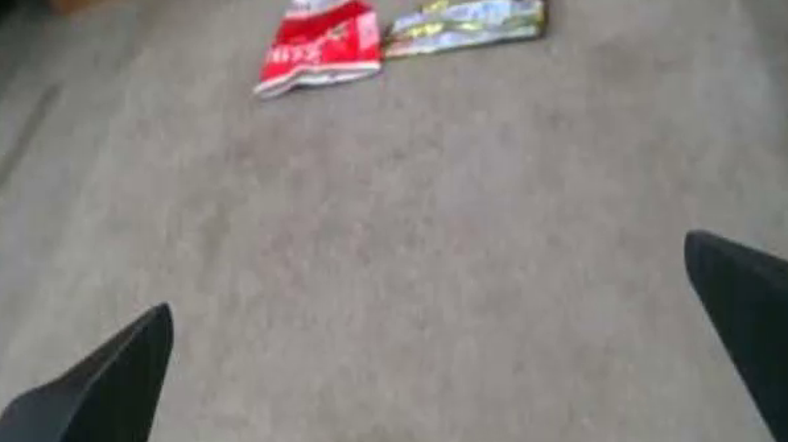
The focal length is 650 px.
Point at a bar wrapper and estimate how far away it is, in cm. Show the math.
Pixel: (440, 28)
Opposite edges: (383, 42), (548, 6)
Size in the image = √((548 - 383)² + (42 - 6)²) = 169 px
True size ≈ 19.1 cm
Depth = focal length × true size / size in the image = 650 × 19.1 / 169 = 73.5 cm
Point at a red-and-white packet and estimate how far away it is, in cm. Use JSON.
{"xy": [326, 44], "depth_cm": 77.5}
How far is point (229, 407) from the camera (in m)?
0.53
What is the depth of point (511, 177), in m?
0.58
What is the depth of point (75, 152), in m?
0.87
